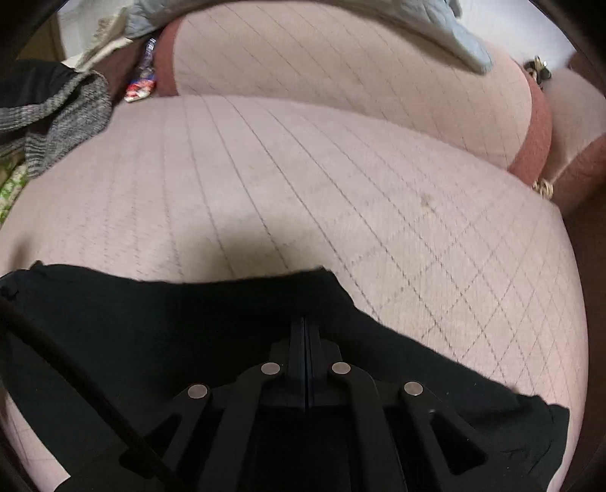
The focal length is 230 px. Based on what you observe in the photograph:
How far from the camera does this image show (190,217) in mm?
171

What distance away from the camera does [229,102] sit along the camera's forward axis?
0.278 metres

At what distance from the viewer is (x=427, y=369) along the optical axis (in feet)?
0.372

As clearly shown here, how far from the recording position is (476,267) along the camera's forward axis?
6.22 inches

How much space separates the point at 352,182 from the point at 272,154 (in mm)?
82

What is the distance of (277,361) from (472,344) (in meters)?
0.145

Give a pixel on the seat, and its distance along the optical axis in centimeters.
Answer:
(303,182), 19.1 centimeters

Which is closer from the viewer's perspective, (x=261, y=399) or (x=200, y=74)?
(x=261, y=399)

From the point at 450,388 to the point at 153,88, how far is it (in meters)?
0.620

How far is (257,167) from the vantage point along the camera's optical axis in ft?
0.652

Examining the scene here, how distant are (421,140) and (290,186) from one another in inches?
8.20

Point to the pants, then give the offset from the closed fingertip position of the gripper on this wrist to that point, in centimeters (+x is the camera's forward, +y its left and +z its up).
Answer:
[151, 322], offset (-0.6, 9.6, -0.4)

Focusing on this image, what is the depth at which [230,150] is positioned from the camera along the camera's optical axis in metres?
0.212

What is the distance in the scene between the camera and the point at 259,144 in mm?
217

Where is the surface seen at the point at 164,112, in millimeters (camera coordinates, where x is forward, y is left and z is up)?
(272, 218, 238)

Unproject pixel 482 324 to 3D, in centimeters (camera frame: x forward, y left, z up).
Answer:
(13.4, -14.3, -5.1)

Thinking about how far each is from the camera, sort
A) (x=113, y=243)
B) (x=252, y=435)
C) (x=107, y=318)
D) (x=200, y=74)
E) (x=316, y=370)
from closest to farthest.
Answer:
(x=252, y=435)
(x=316, y=370)
(x=107, y=318)
(x=113, y=243)
(x=200, y=74)

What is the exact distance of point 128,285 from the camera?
0.134m

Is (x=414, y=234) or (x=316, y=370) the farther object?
(x=414, y=234)
